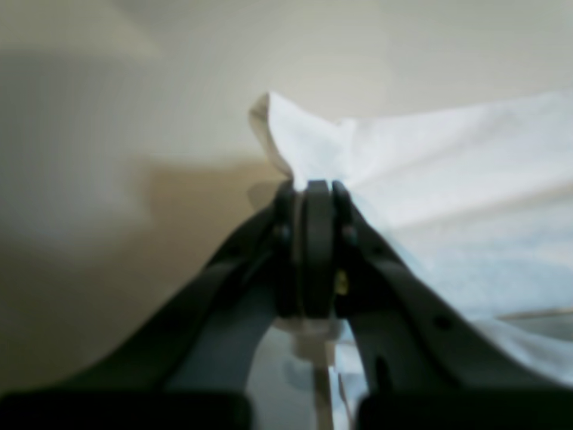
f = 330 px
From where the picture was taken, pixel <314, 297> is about 100 mm away.
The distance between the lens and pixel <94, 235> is 247 mm.
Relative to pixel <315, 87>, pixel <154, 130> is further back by 36 mm.
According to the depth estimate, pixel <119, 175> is 237 mm from the camera.
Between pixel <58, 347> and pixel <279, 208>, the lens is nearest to pixel <279, 208>.
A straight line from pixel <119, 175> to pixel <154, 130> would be 43 mm long.
